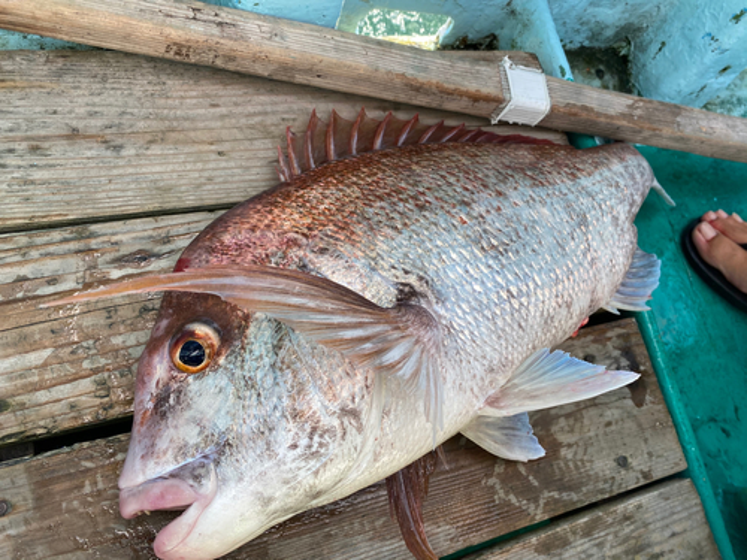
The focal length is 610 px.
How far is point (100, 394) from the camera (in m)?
0.388
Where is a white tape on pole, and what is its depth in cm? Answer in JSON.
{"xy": [523, 96], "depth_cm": 50.3}
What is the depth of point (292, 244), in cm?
32.9
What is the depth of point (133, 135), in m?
0.441
